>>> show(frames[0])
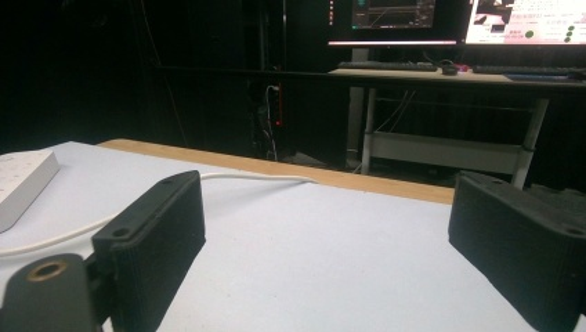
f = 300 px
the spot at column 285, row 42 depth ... 214 centimeters
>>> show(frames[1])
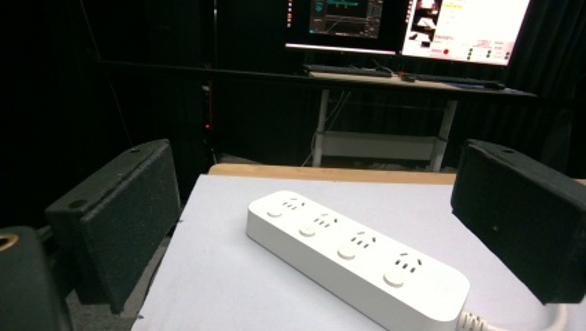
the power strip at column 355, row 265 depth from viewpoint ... 23 centimeters
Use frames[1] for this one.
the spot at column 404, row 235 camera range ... 33 centimeters
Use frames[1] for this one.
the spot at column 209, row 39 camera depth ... 193 centimeters
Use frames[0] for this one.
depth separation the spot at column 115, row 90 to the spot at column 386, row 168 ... 79 centimeters
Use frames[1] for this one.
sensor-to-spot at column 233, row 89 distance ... 213 centimeters
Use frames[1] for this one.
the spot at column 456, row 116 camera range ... 240 centimeters
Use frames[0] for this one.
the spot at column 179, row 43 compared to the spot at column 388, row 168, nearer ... the spot at column 179, row 43
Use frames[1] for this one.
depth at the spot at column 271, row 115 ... 215 centimeters
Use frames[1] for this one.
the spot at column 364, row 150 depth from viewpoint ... 190 centimeters
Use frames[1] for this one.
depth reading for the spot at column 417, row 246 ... 32 centimeters
